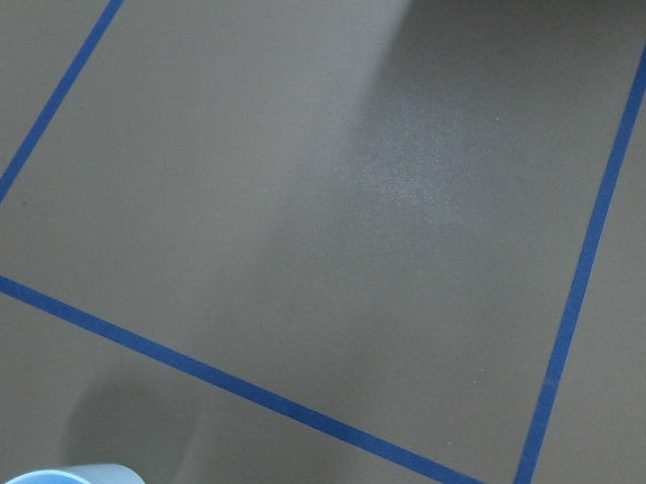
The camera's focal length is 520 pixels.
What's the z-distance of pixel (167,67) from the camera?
38.6 cm.
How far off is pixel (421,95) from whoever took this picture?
38.5 cm.
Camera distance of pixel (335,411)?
33.3 cm.
